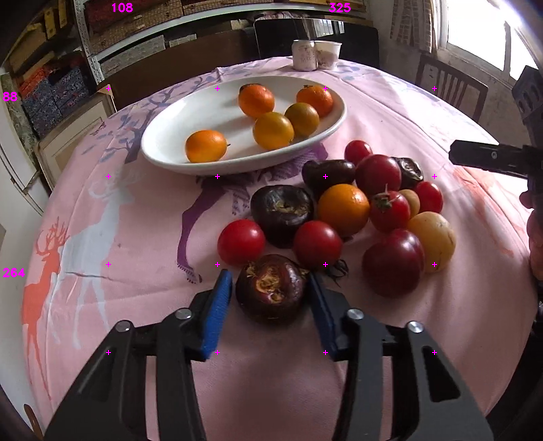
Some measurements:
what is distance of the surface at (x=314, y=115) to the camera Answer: About 18.8 centimeters.
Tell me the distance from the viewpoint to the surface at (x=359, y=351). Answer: About 5.4 centimeters.
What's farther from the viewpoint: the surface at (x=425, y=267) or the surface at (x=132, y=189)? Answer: The surface at (x=132, y=189).
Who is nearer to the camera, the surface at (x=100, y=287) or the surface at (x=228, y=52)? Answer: The surface at (x=100, y=287).
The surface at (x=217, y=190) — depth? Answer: About 18.0 centimeters.
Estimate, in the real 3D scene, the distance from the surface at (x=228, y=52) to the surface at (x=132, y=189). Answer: About 115.1 centimeters.
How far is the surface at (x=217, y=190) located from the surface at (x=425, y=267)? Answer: About 17.5 centimeters.
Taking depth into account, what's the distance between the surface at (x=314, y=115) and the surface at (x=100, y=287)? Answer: About 26.1 centimeters.
